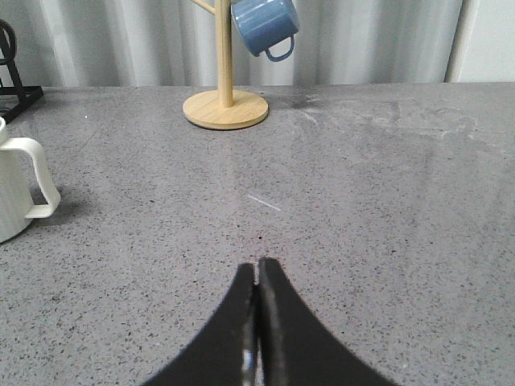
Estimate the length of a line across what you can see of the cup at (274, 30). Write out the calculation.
Physical size ≈ 7.9 cm
Edge pixels: (238, 30), (298, 30)
Apparent size = 298 − 238 = 60 px
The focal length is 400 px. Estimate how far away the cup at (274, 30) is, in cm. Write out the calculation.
Depth = focal length × physical size / apparent size = 400 × 7.9 / 60 = 52.7 cm
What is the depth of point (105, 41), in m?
0.69
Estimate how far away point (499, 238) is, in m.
0.35
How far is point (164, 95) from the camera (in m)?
0.67
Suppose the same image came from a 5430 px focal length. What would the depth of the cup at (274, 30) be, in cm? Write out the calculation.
Depth = focal length × physical size / apparent size = 5430 × 7.9 / 60 = 715.0 cm
